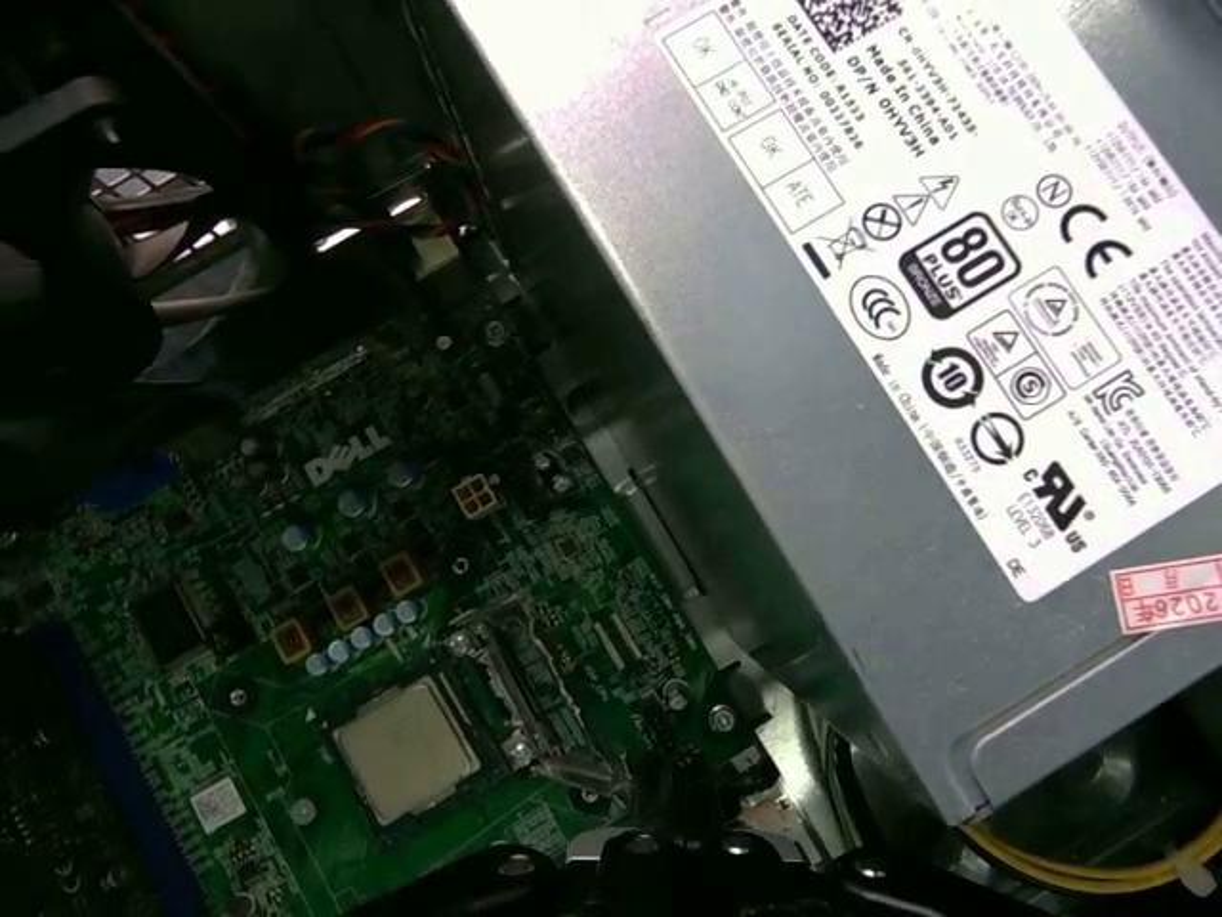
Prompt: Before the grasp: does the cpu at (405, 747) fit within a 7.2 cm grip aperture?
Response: Yes

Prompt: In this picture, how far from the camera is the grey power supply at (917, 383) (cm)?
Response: It's roughly 8.4 cm from the lens.

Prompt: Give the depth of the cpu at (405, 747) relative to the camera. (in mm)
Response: The camera is 211 mm from the cpu at (405, 747).

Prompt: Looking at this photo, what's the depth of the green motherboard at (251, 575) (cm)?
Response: That's 22.2 cm.

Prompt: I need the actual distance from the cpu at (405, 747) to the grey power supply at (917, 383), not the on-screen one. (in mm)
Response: Roughly 180 mm.

